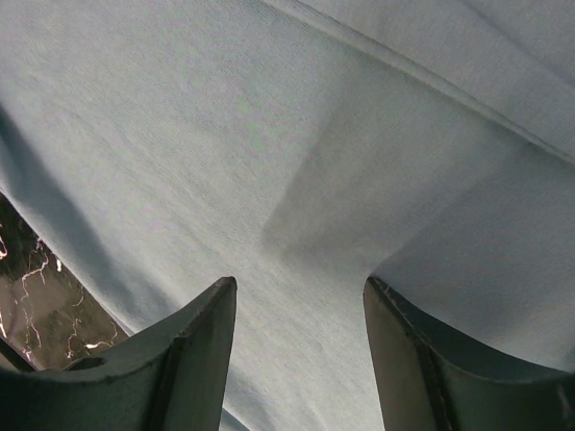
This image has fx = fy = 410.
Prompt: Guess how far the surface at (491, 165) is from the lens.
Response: About 0.110 m.

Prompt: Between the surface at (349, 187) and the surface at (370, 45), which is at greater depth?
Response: The surface at (349, 187).

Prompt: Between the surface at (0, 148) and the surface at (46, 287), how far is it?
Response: About 0.109 m.

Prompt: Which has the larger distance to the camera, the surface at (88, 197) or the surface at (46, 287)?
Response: The surface at (46, 287).

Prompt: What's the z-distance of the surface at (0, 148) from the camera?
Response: About 0.232 m.

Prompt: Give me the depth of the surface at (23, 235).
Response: About 0.278 m.

